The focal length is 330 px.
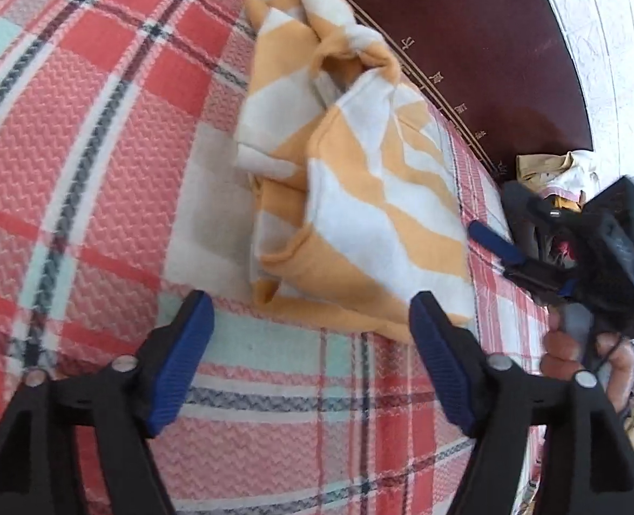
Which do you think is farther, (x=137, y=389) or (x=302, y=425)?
(x=302, y=425)

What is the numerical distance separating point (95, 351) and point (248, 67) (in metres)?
0.202

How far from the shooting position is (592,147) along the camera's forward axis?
501 millimetres

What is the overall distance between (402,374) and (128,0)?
32.9 centimetres

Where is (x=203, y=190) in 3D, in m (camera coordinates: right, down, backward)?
(-0.058, -0.033, -0.161)

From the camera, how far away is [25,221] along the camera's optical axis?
0.094 metres

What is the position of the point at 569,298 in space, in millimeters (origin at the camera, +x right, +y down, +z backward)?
(166, 34, -172)

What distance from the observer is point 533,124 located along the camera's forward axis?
476mm

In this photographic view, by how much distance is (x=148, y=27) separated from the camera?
0.150 metres

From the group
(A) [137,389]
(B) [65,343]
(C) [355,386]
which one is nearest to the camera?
(A) [137,389]

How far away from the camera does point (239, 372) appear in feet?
0.484

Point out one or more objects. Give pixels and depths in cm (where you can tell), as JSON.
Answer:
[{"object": "plaid bed cover", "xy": [53, 131], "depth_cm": 10.7}, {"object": "orange-and-white striped garment", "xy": [350, 175]}]

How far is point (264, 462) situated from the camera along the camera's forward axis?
0.459ft

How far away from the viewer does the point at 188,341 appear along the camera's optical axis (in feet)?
0.326

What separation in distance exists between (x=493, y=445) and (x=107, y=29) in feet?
0.806

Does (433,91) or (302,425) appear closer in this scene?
(302,425)

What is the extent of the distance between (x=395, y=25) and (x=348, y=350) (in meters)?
0.391

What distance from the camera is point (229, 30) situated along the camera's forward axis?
20.0 centimetres
